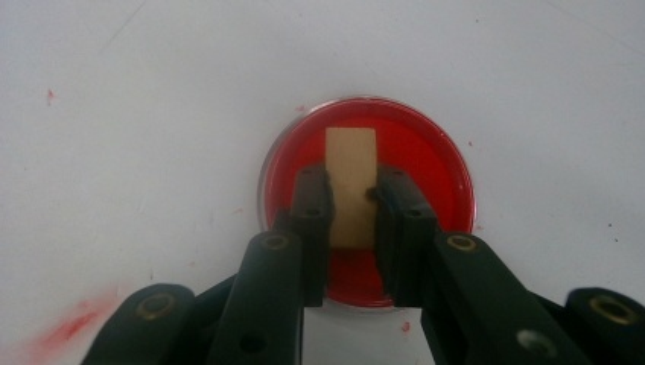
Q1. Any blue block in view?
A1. No.

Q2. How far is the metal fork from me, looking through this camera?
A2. I'd need a view that shows the metal fork, and this one doesn't.

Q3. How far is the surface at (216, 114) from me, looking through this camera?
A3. Roughly 13.6 cm from the viewpoint.

